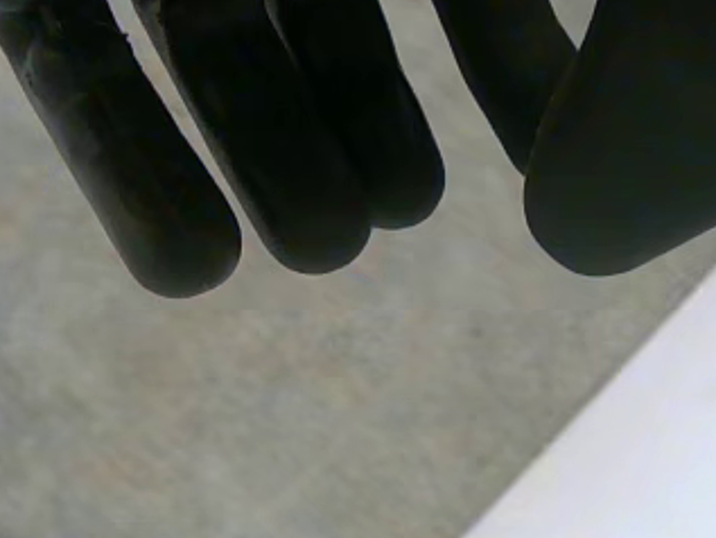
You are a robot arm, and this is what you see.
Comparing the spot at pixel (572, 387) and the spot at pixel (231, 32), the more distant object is the spot at pixel (572, 387).
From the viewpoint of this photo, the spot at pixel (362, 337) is 0.659 m away.
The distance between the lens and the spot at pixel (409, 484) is 0.666 m.
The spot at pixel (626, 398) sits 0.622 m from the camera.
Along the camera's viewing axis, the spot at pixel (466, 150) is 0.656 m out.
